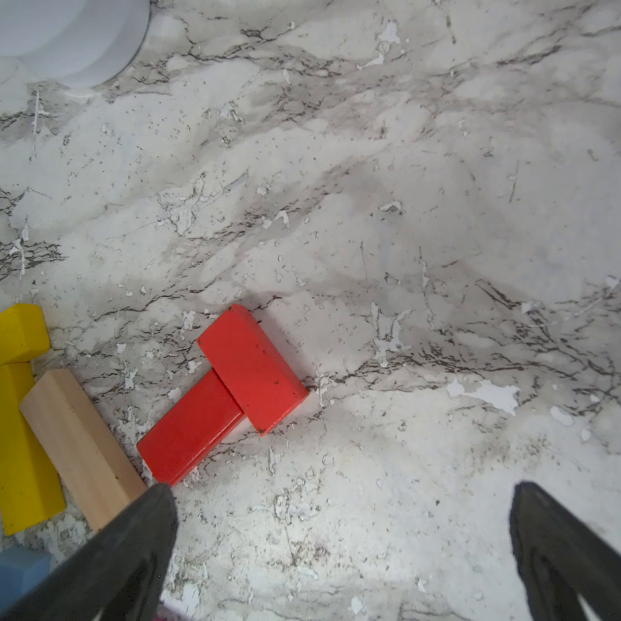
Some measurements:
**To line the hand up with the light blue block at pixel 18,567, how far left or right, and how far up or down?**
Left 18.5 cm; down 12.9 cm.

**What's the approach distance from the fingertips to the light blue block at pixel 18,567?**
About 5.4 cm.

